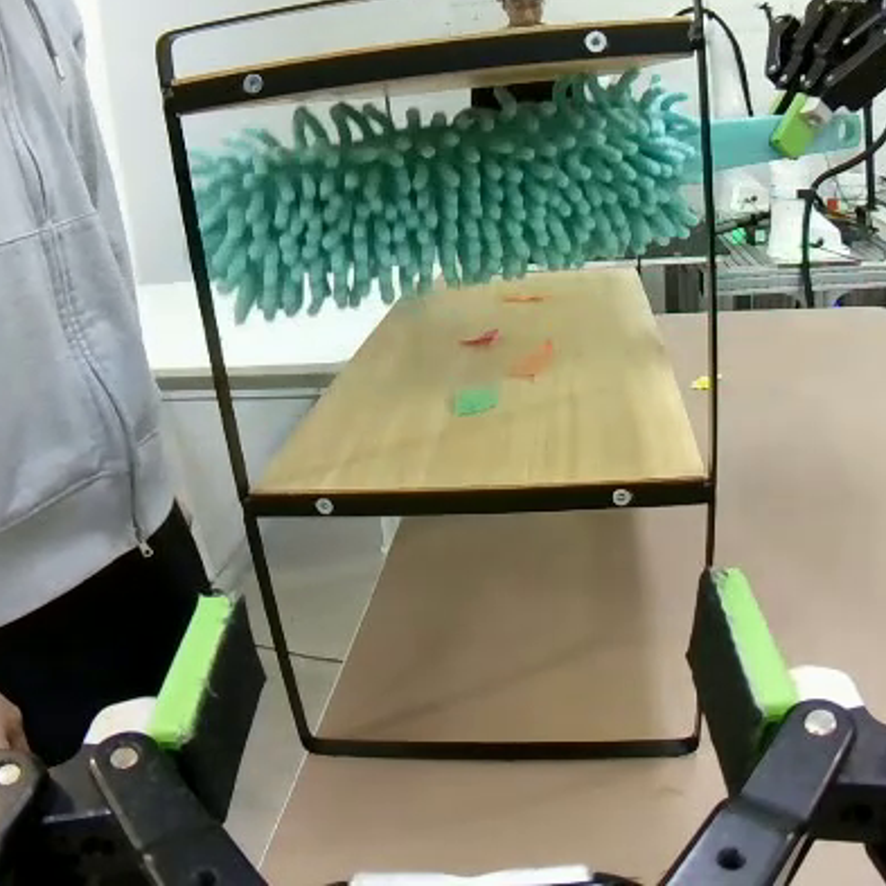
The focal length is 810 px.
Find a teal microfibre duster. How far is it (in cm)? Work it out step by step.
Position in the image: (445, 199)
Endpoints: (438, 114), (460, 282)
Size in pixels = sqrt((460 - 438)**2 + (282 - 114)**2) = 169 px
Actual size ~ 8.3 cm
Depth = focal length * actual size / size in pixels = 810 * 8.3 / 169 = 39.8 cm
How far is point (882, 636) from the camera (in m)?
0.419
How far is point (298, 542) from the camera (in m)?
2.253
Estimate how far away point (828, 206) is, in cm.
213.2
